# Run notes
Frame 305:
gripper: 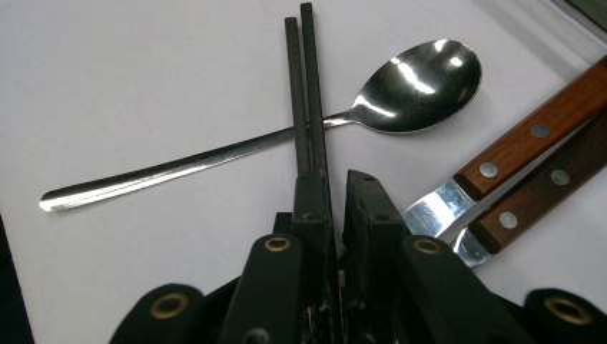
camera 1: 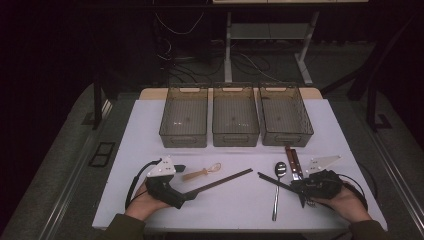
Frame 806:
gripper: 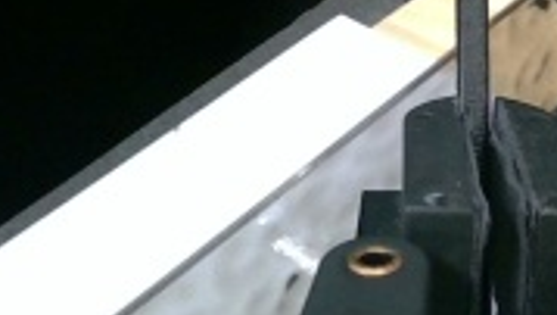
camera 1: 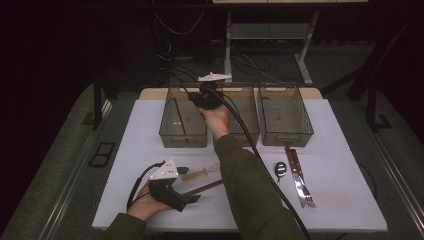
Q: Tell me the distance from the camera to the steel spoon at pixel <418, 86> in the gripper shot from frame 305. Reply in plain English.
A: It's about 125 millimeters away.
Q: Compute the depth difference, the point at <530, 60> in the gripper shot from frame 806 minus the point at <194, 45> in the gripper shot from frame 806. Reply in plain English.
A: Close to -1011 millimeters.
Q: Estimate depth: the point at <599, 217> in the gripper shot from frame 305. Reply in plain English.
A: About 116 millimeters.
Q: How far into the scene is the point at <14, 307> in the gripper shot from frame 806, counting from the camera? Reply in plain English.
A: That's 332 millimeters.
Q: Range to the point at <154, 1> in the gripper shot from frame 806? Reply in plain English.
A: 1204 millimeters or so.
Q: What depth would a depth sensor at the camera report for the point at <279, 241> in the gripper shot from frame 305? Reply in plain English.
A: Approximately 68 millimeters.
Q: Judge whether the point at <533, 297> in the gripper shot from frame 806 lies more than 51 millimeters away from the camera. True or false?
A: True
